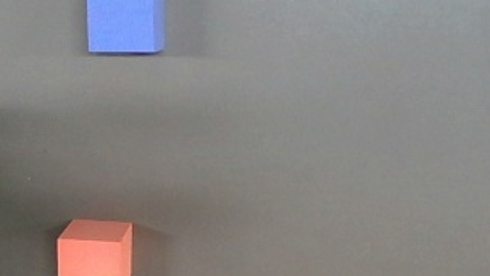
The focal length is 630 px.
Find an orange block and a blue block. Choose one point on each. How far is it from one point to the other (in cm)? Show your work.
Orange block: pixel (92, 247), depth: about 60.1 cm
Blue block: pixel (124, 12), depth: about 55.3 cm
Difference in the image plane: about 22.0 cm
Depth difference = 60.1 - 55.3 = 4.8 cm
Straight-line distance = sqrt(difference in the image plane^2 + depth difference^2) = sqrt(22.0^2 + 4.8^2) = 22.5 cm
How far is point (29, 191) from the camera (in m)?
0.655
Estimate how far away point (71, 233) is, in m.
0.619
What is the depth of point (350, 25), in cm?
61.0
